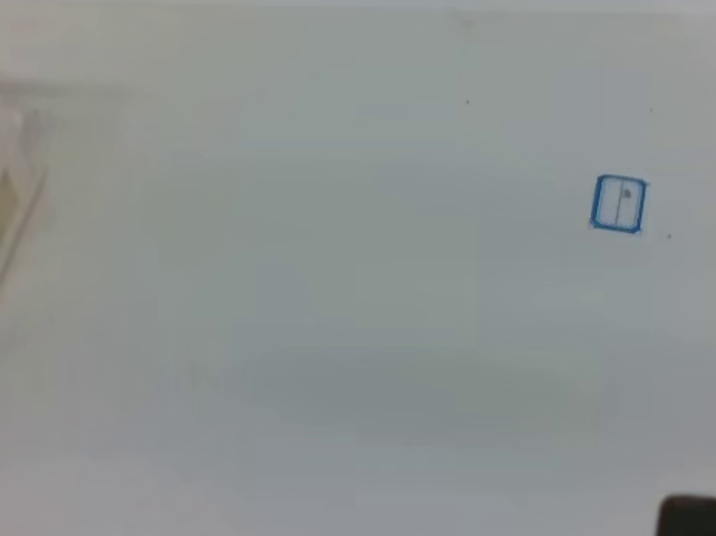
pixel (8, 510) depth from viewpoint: 0.382 meters
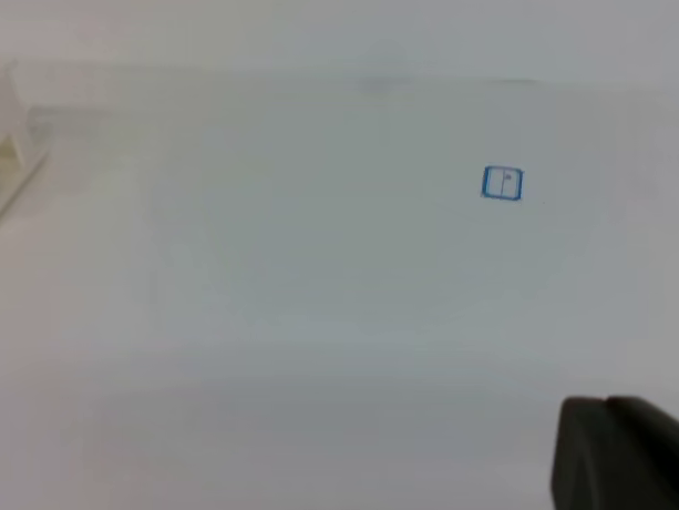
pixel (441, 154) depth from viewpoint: 0.480 meters
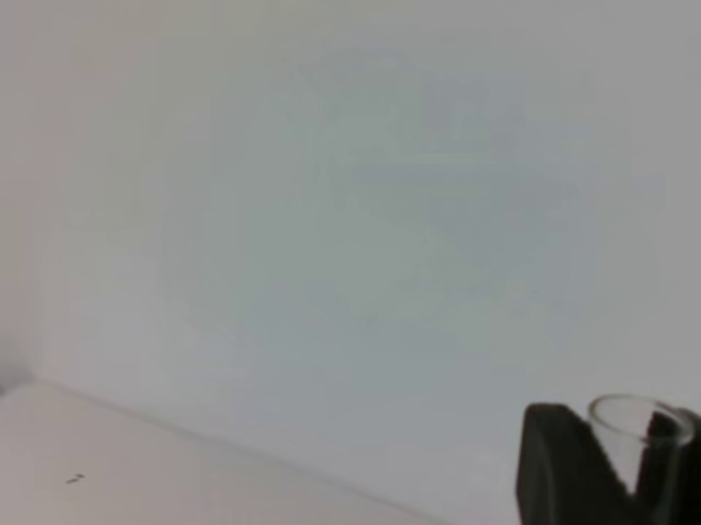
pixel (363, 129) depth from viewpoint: 0.381 meters
